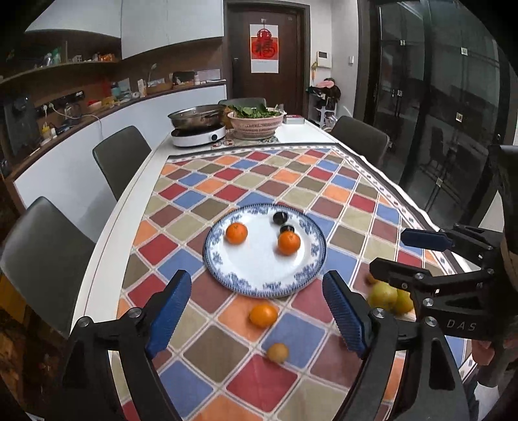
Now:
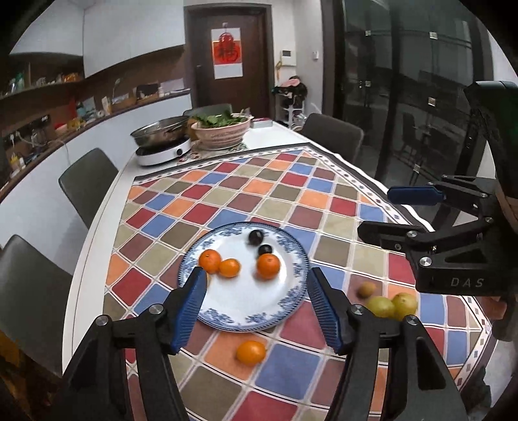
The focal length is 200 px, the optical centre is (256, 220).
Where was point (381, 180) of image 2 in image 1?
[404, 188]
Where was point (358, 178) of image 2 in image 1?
[380, 180]
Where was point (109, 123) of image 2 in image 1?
[144, 104]
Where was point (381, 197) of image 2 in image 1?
[399, 200]
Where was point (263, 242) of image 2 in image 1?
[286, 222]
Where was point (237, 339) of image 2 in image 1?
[251, 303]
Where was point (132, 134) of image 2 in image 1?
[169, 116]
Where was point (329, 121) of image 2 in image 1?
[358, 125]
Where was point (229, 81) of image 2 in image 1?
[265, 76]
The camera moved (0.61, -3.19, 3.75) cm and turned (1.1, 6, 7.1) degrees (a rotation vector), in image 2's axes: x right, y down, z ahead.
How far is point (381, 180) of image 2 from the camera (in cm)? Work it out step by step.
Same point in image 1: (404, 188)
Lens distortion: too large to triangulate
Estimated depth ≈ 140.2 cm
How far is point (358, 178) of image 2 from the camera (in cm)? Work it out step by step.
Same point in image 1: (380, 180)
Lens distortion: too large to triangulate
Estimated depth ≈ 56.3 cm
